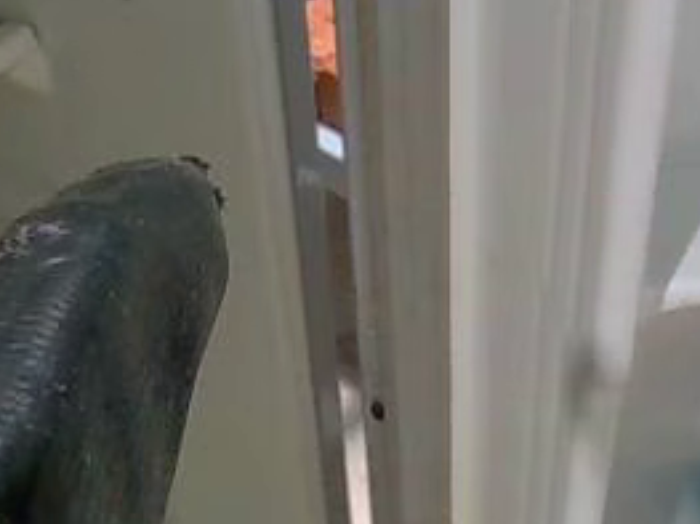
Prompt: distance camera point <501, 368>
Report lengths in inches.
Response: The camera is 13.4 inches from point <501, 368>.

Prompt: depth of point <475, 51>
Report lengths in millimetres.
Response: Its depth is about 274 millimetres.

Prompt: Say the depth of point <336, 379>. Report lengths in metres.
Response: Depth: 0.419 metres.

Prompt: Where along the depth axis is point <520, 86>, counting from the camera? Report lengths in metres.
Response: 0.265 metres, roughly.

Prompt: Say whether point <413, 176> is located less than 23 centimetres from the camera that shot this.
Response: no

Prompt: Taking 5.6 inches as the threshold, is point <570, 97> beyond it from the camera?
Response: yes

